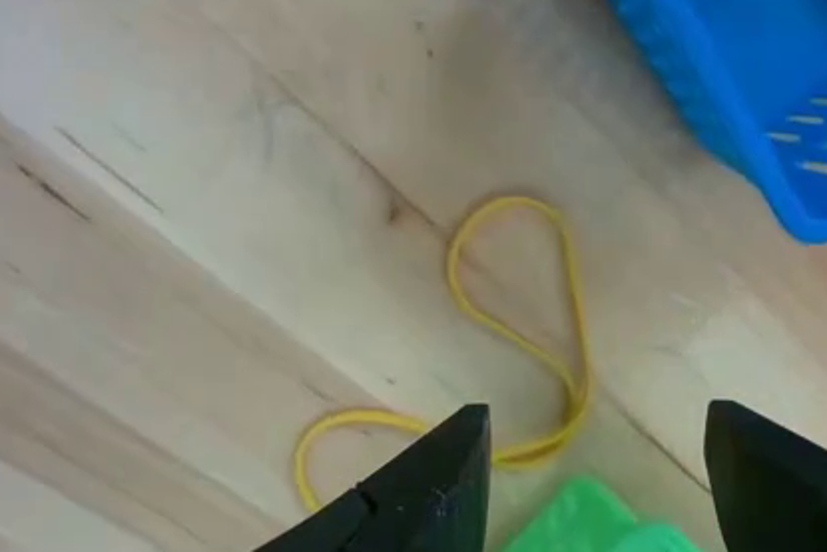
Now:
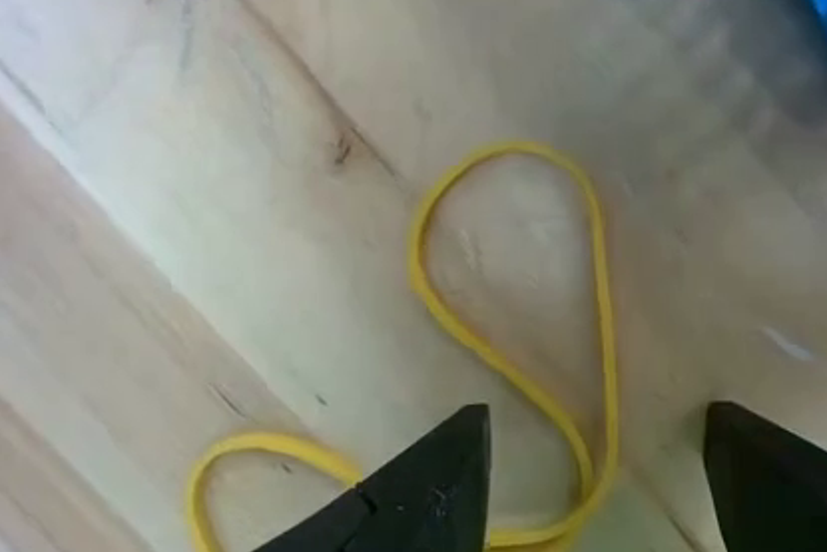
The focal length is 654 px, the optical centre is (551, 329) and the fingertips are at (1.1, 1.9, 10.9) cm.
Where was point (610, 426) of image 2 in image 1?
[588, 368]
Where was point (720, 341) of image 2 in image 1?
[645, 305]
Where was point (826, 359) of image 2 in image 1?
[704, 305]
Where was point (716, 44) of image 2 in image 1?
[610, 114]
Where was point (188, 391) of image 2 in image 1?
[287, 391]
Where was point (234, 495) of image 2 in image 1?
[326, 460]
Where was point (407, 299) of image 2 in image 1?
[447, 305]
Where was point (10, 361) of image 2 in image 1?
[133, 396]
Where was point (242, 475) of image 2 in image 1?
[331, 445]
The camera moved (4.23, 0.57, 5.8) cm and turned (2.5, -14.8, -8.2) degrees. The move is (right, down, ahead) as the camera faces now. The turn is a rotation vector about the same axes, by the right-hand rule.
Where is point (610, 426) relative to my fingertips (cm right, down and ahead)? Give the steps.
Same point in image 1: (588, 368)
Lens distortion: small
Corrected for the turn = (588, 368) rotated by (-2.5, 14.8, 8.2) degrees = (755, 417)
Disparity in x = 755 − 610 = 145 px
Pixels from centre = 755 − 551 = 204 px
Depth = (focal length × move right − pixels from centre × move ahead) ÷ disparity = (654 × 4.23 − 204 × 5.8) ÷ 145 = (2766.42 − 1183.2) ÷ 145 = 1583.22 ÷ 145 = 10.9 cm
Right of the camera = (x − centre x) × depth ÷ focal length = (610 − 551) × 10.9 ÷ 654 = 1.0 cm
Down from the camera = (y − centre y) × depth ÷ focal length = (426 − 329) × 10.9 ÷ 654 = 1.6 cm
Offset = (right, down, depth) − fingertips = (1.0, 1.6, 10.9) − (1.1, 1.9, 10.9) = (-0.1, -0.3, 0.0) cm
Between the fingers? yes
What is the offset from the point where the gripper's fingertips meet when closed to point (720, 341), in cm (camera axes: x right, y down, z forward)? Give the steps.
Same point in image 1: (645, 305)
Lens distortion: small
Corrected for the turn = (645, 305) rotated by (-2.5, 14.8, 8.2) degrees = (828, 360)
Disparity in x = 828 − 720 = 108 px
Pixels from centre = 828 − 551 = 277 px
Depth = (focal length × move right − pixels from centre × move ahead) ÷ disparity = (654 × 4.23 − 277 × 5.8) ÷ 108 = (2766.42 − 1606.6) ÷ 108 = 1159.82 ÷ 108 = 10.7 cm
Right of the camera = (x − centre x) × depth ÷ focal length = (720 − 551) × 10.7 ÷ 654 = 2.8 cm
Down from the camera = (y − centre y) × depth ÷ focal length = (341 − 329) × 10.7 ÷ 654 = 0.2 cm
Offset = (right, down, depth) − fingertips = (2.8, 0.2, 10.7) − (1.1, 1.9, 10.9) = (1.7, -1.7, -0.2) cm
Between the fingers? maybe
